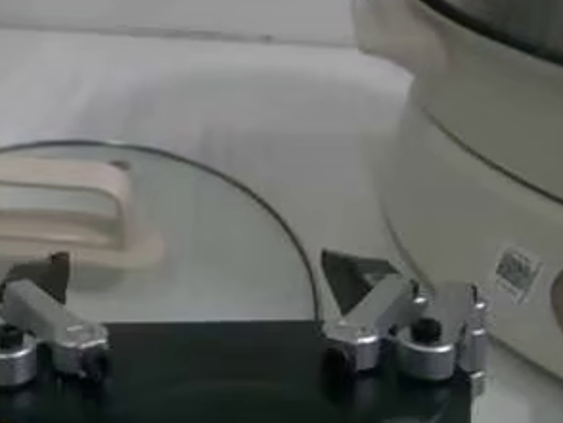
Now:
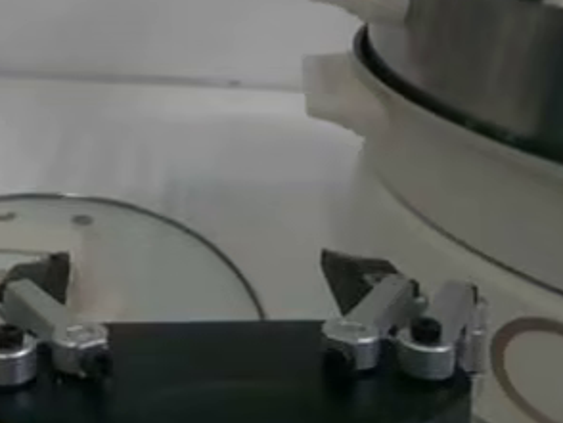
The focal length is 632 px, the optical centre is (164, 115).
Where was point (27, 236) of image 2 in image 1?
[69, 176]
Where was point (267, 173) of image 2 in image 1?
[303, 123]
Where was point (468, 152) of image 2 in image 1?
[534, 83]
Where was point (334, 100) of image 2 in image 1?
[386, 36]
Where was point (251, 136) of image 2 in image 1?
[286, 88]
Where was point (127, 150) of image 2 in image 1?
[160, 100]
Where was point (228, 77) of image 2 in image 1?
[261, 30]
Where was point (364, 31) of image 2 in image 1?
out of view
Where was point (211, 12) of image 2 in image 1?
out of view
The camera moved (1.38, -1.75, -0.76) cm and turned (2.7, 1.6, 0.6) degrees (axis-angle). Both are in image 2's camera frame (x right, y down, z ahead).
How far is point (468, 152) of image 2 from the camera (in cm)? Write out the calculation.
In image 1: (534, 83)
Lens distortion: small
With the camera's turn undone = (534, 83) rotated by (-2.7, -1.6, -0.6) degrees = (510, 109)
Shift in y = 109 - 152 = -43 px
Pixels from centre = 109 - 115 = -6 px
Depth = (focal length * move down - pixels from centre * move ahead) / shift = (632 * (-1.75) - (-6) * (-0.76)) / (-43) = (-1106 - 4.56) / (-43) = -1110.56 / (-43) = 25.8 cm
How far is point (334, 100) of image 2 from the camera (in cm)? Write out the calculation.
In image 1: (386, 36)
Lens distortion: small
With the camera's turn undone = (386, 36) rotated by (-2.7, -1.6, -0.6) degrees = (365, 64)
Shift in y = 64 - 100 = -36 px
Pixels from centre = 64 - 115 = -51 px
Depth = (focal length * move down - pixels from centre * move ahead) / shift = (632 * (-1.75) - (-51) * (-0.76)) / (-36) = (-1106 - 38.76) / (-36) = -1144.76 / (-36) = 31.8 cm
